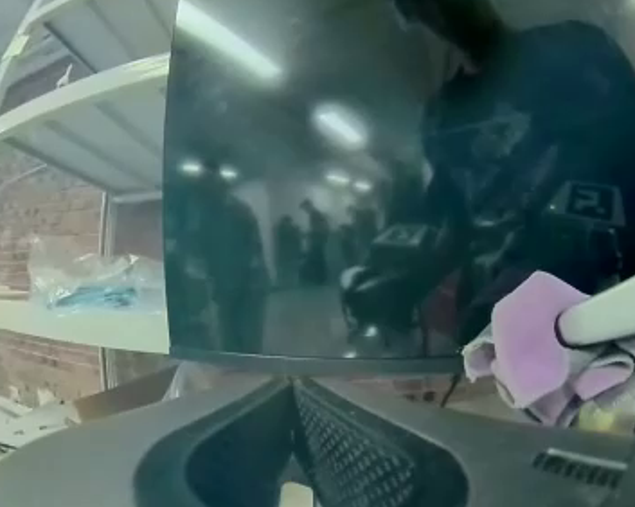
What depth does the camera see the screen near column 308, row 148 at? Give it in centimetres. About 24.7 centimetres
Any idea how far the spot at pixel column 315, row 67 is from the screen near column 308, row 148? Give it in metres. About 0.091 metres
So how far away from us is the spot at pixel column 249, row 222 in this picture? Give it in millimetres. About 256 millimetres
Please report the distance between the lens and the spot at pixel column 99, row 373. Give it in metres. About 0.952 metres
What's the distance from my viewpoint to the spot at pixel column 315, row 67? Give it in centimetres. About 24.4 centimetres
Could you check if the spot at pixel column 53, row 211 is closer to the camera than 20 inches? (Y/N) N
